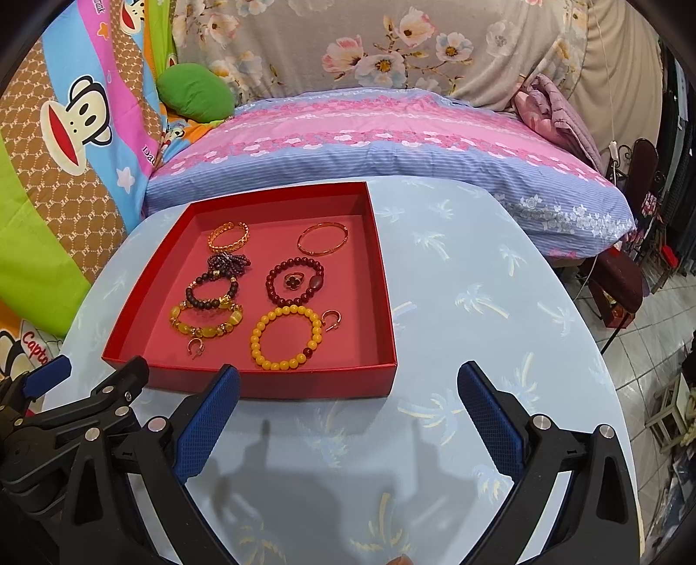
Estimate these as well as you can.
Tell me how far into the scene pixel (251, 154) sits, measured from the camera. Approx. 18.2in
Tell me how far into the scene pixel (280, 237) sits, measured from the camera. Approx. 12.5in
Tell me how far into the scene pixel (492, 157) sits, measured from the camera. Approx. 17.3in
